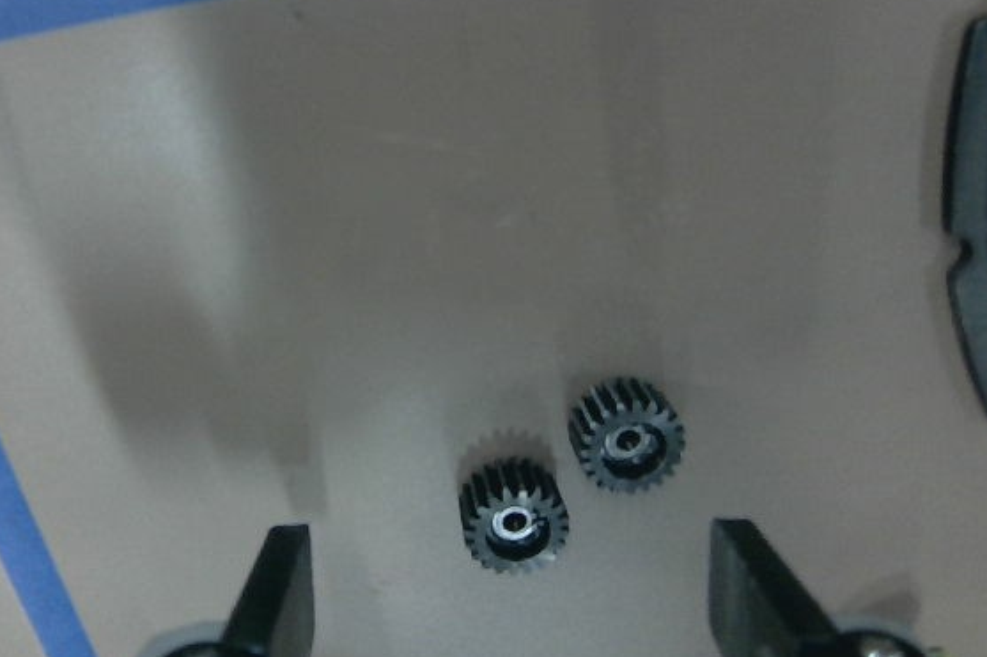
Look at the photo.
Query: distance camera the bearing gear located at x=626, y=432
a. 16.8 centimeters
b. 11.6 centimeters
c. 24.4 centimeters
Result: a.
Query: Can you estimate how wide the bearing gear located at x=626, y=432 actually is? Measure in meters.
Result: 0.021 meters
